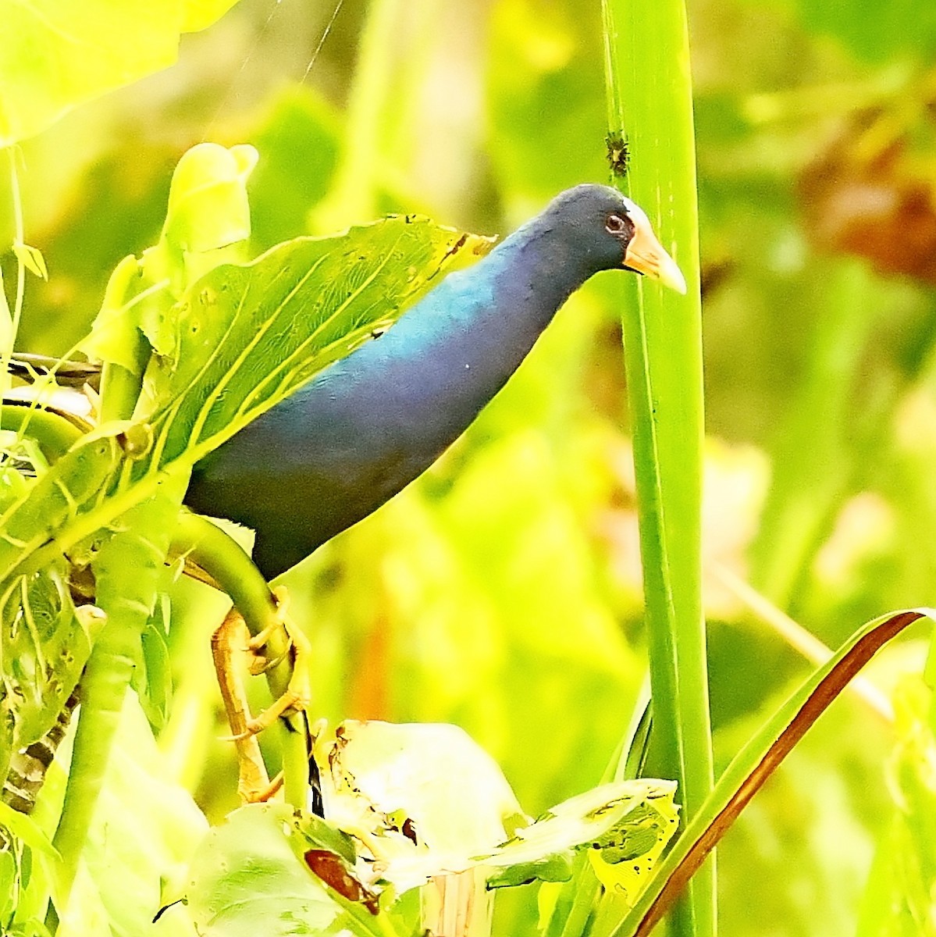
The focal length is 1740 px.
How far is the spot at pixel x=240, y=411 to the green plant stem at pixel x=257, y=620? Answer in a sentence. Answer: The spot at pixel x=240, y=411 and the green plant stem at pixel x=257, y=620 sit about 86mm from each other.
Straight-line distance, the spot at pixel x=189, y=217 to the spot at pixel x=211, y=345? Answer in a sentence. Answer: A string stretched from the spot at pixel x=189, y=217 to the spot at pixel x=211, y=345 would measure 55mm.
How far back from the lens is the spot at pixel x=766, y=747? Answer in a sentence. Answer: The scene depth at the spot at pixel x=766, y=747 is 726mm.
Depth reading at the green plant stem at pixel x=257, y=620? Answer in a sentence. Answer: The green plant stem at pixel x=257, y=620 is at a depth of 697mm.
